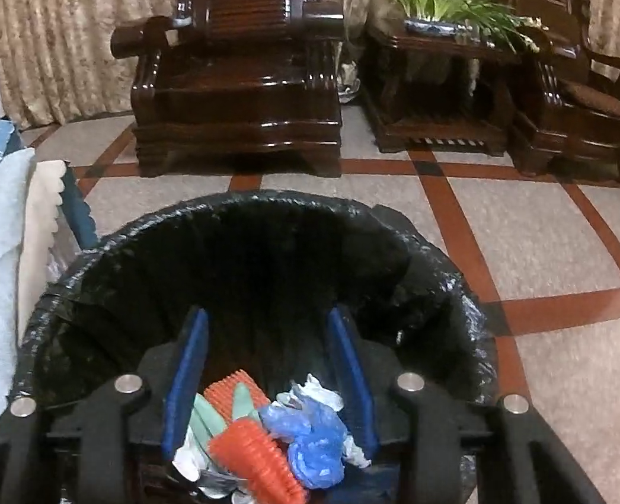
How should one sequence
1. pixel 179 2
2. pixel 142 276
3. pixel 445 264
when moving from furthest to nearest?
pixel 179 2
pixel 142 276
pixel 445 264

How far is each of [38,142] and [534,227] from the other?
2664mm

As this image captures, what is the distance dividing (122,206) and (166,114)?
15.21 inches

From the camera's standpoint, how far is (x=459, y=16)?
121.3 centimetres

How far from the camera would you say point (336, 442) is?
1.062ft

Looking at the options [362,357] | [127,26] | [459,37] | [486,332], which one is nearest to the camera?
[362,357]

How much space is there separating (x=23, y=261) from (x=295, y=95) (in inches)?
41.35

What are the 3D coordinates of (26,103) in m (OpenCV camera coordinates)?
(-1.963, -1.013, 1.820)

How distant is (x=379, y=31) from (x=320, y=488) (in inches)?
60.75

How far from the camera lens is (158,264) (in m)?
0.322

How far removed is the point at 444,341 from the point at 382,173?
120.6 centimetres

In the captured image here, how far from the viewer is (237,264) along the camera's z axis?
359 millimetres

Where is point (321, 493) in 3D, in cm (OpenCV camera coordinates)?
(1.9, 24.4, 31.0)

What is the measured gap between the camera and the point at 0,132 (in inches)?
29.97

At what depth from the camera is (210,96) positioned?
1.156 m

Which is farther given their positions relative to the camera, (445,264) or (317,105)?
(317,105)

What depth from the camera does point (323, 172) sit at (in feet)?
4.446

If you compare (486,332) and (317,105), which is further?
(317,105)

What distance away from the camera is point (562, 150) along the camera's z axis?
1.289 m

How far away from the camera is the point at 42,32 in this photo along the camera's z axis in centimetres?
151.8

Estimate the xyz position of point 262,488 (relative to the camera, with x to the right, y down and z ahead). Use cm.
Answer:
(-3.8, 23.3, 30.0)

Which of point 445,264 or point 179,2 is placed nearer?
point 445,264

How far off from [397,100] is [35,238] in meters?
1.381
